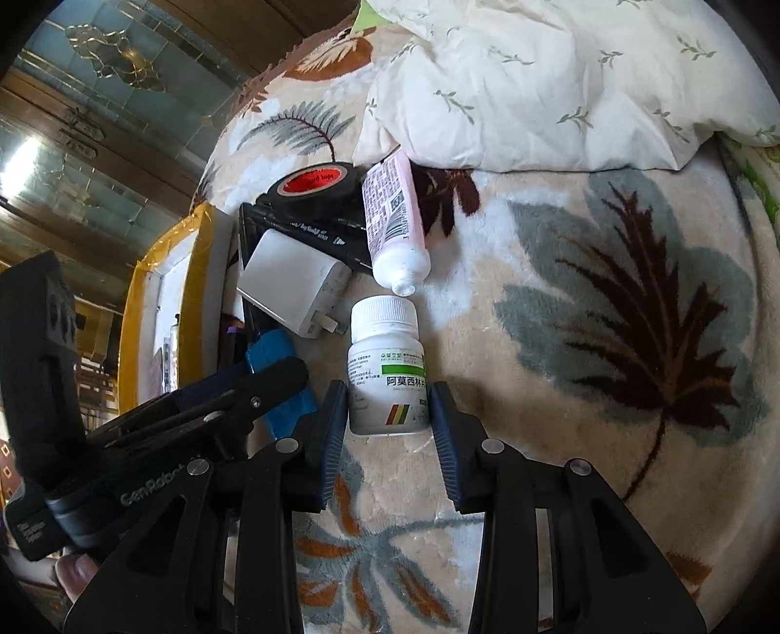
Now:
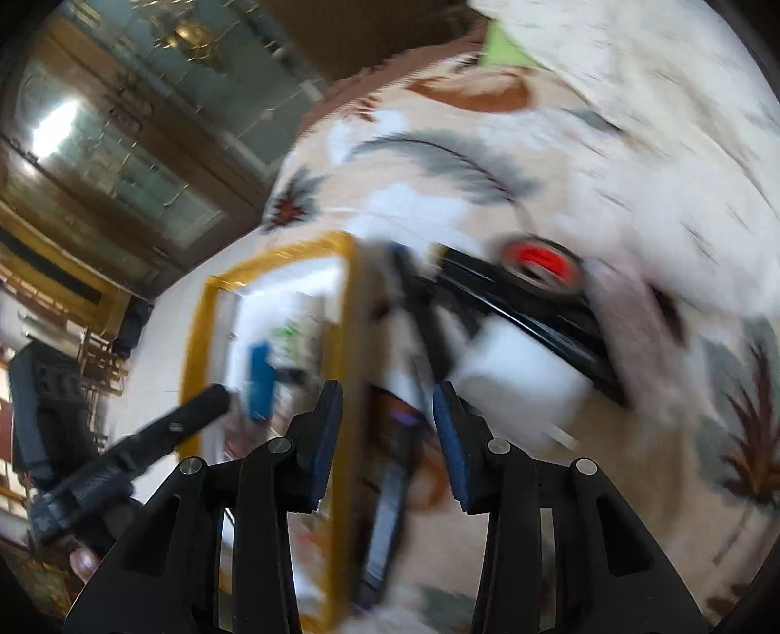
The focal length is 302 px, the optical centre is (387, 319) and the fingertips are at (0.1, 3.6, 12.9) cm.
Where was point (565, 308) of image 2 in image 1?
[347, 211]
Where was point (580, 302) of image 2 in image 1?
[354, 201]
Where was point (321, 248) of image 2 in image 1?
[195, 219]
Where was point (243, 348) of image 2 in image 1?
[163, 314]
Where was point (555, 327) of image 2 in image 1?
[321, 227]
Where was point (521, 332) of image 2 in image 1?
[286, 238]
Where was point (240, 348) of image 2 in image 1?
[161, 315]
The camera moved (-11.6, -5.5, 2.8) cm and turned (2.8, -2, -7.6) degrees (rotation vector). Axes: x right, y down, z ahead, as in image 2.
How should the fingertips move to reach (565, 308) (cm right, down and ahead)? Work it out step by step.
Same point in image 1: (347, 211)
Lens distortion: too large to triangulate
Estimated depth ≈ 13.9 cm
Right of the camera ≈ 9.4 cm
Down from the camera ≈ -0.5 cm
Offset = (right, down, depth) - fingertips = (9.4, -0.5, 13.9) - (0.1, 3.6, 12.9) = (9.3, -4.1, 1.0) cm
Would the fingertips close on that exact spot? no
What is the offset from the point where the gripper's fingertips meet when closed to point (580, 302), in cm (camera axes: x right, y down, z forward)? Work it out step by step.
Same point in image 1: (354, 201)
Lens distortion: too large to triangulate
Estimated depth ≈ 14.0 cm
Right of the camera ≈ 10.6 cm
Down from the camera ≈ -0.9 cm
Offset = (right, down, depth) - fingertips = (10.6, -0.9, 14.0) - (0.1, 3.6, 12.9) = (10.5, -4.5, 1.1) cm
Would the fingertips close on that exact spot? no
